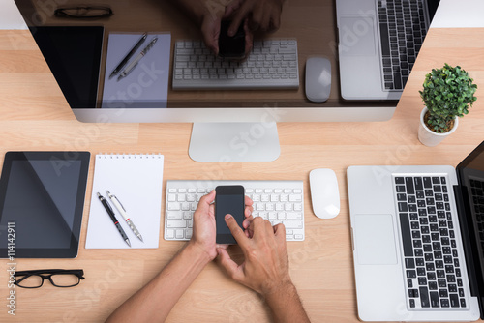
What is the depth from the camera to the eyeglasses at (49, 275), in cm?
93.1
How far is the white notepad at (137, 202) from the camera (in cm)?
99.6
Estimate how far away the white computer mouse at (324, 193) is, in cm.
98.5
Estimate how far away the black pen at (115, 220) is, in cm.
97.3
